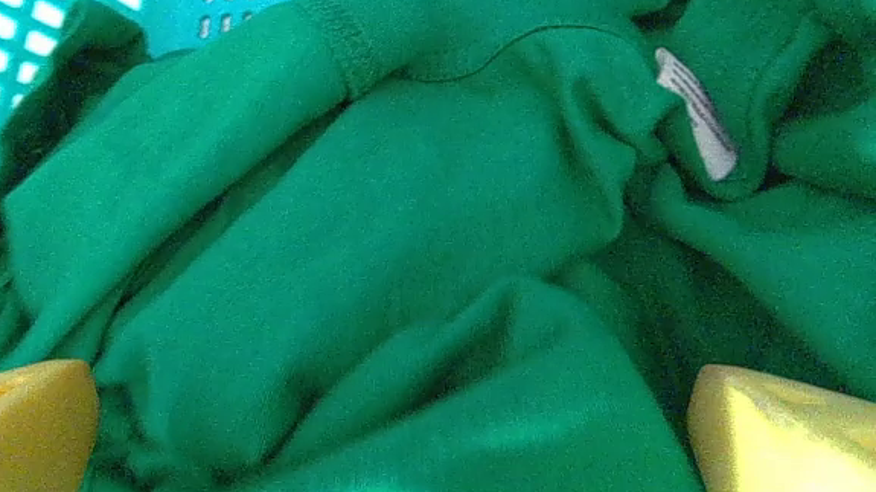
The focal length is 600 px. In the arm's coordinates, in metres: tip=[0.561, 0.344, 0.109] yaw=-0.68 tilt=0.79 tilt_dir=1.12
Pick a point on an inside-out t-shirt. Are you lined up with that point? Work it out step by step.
Inside-out t-shirt: at (404, 255)
Spot straight below the gripper: (397, 391)
Offset right in the image ≈ -0.002 m
Offset up in the image ≈ 0.024 m
Image right, in the arm's axes = (cos(yaw), sin(yaw)) = (cos(-0.68), sin(-0.68)) = (0.778, -0.629)
Image up, in the arm's axes = (-sin(yaw), cos(yaw)) = (0.629, 0.778)
Move = offset right × image right + offset up × image up = -0.002 × (0.778, -0.629) + 0.024 × (0.629, 0.778) = (0.014, 0.020) m
New position = tip + move = (0.561, 0.344) + (0.014, 0.020) = (0.575, 0.364) m
Length of the move = √(0.014² + 0.020²) = 0.024 m
Lined up (within 0.02 m)? 0.024 ≥ 0.02, so no
